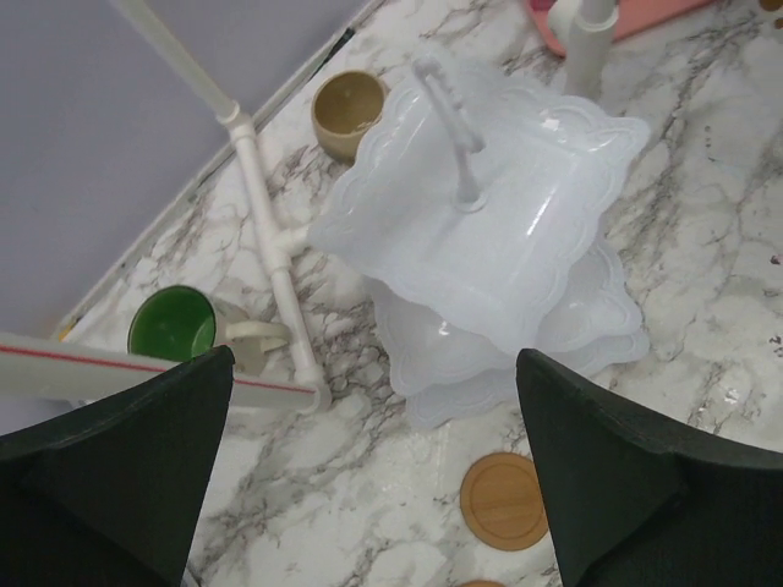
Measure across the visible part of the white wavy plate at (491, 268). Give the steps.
Actual span ≈ 14.7 cm
Edge pixels: (414, 302), (536, 82)
Apparent span = √((536 − 414)² + (302 − 82)²) = 252 px
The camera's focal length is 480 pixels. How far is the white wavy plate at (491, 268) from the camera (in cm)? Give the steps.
Distance = focal length × actual span / apparent span = 480 × 14.7 / 252 = 28.0 cm
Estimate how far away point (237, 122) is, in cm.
61.2
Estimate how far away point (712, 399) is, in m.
0.45
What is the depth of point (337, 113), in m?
0.55
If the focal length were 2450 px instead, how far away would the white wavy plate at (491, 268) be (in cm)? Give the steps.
Distance = focal length × actual span / apparent span = 2450 × 14.7 / 252 = 142.9 cm
